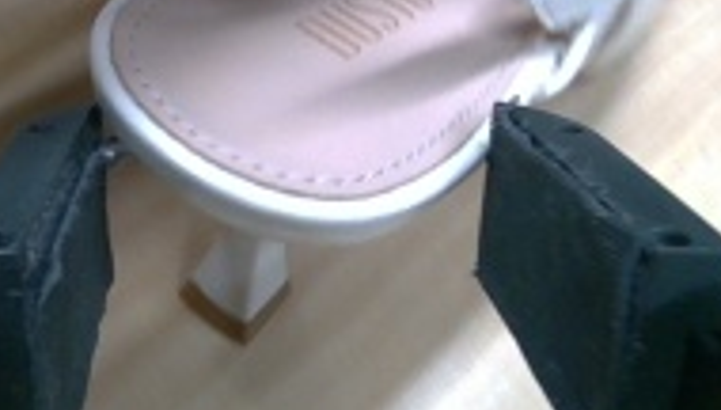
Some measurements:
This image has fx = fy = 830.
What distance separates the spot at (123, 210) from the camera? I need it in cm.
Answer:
Approx. 16.0 cm
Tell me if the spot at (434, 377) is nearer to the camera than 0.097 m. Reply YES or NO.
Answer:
NO
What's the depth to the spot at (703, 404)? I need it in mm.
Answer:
Approx. 78 mm
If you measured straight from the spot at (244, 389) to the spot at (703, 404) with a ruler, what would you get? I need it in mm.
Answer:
Approx. 86 mm
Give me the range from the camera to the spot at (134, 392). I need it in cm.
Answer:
Approx. 14.2 cm
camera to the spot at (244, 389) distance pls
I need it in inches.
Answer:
Approx. 5.8 in
